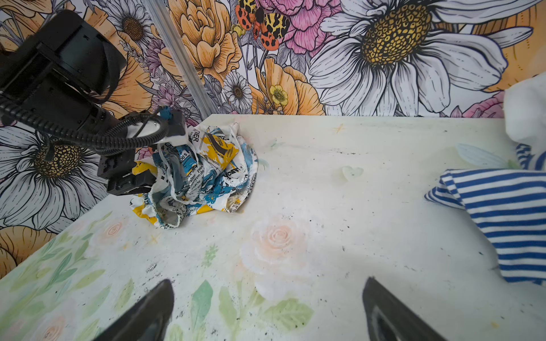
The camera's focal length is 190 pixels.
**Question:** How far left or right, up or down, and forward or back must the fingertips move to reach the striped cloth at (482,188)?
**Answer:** 0.202 meters right, then 0.001 meters up, then 0.092 meters forward

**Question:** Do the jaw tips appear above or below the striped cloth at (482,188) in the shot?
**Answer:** below

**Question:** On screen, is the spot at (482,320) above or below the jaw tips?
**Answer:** below

